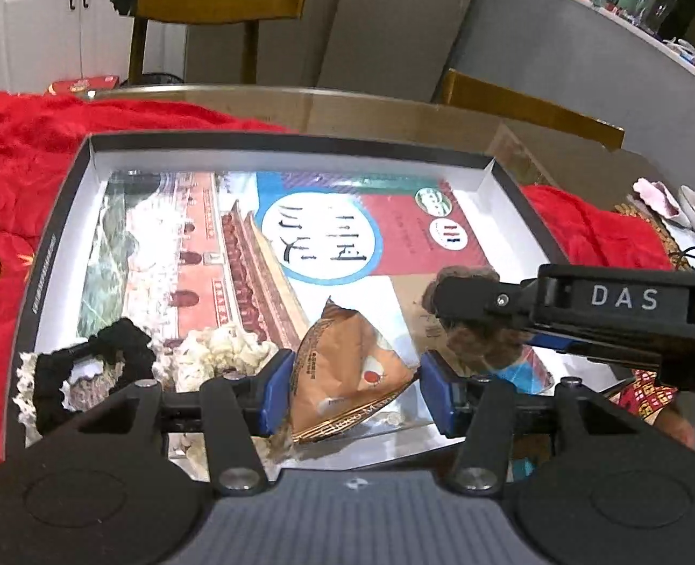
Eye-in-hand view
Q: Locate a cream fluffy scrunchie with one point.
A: <219, 352>
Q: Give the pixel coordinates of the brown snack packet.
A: <343, 373>
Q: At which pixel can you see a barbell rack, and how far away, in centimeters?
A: No barbell rack in this image.
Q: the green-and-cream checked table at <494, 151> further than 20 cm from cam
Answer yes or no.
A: Not in the image.
